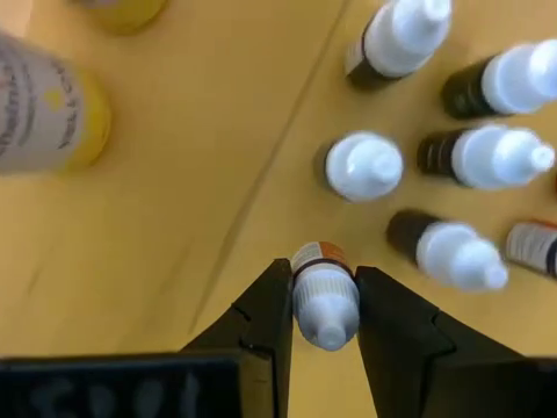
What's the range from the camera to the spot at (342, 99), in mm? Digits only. 127
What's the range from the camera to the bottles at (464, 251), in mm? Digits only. 93
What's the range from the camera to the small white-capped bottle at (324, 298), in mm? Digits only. 89
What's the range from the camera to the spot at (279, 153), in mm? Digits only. 129
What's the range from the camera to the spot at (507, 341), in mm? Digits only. 145
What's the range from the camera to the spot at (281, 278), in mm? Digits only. 90
